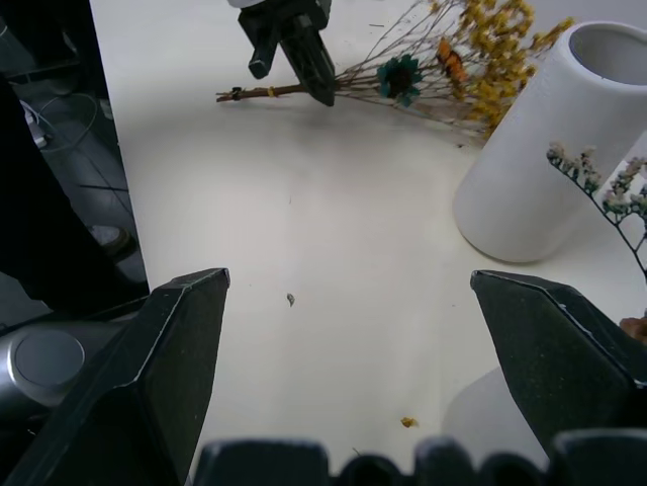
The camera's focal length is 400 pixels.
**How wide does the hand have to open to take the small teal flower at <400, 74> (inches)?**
About 1.4 in across.

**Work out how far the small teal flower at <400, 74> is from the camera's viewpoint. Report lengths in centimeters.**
Close to 32.8 cm.

